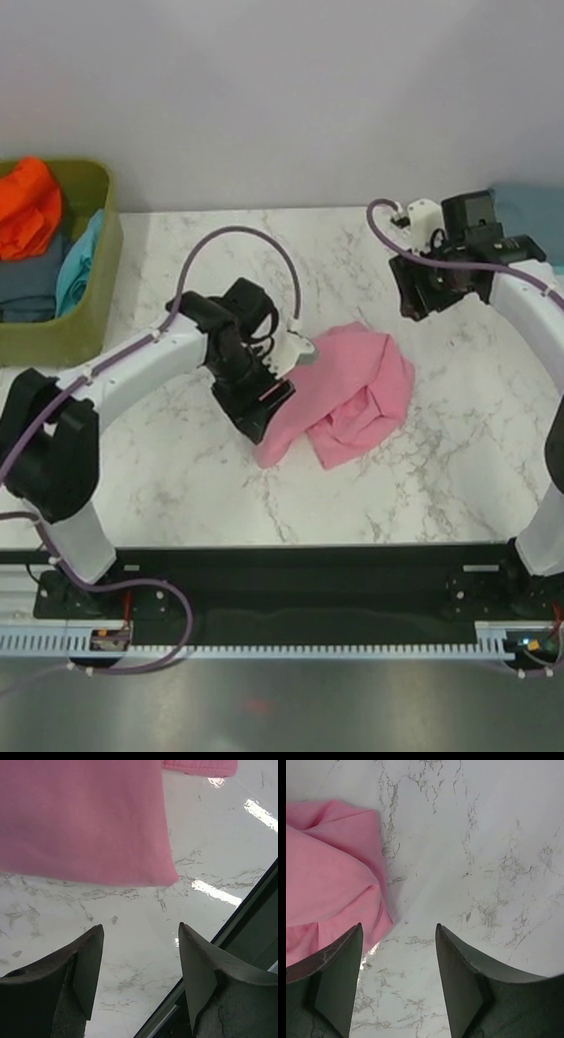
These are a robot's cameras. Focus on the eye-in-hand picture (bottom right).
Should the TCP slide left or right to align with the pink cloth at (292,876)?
Left

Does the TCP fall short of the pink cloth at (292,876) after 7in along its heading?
No

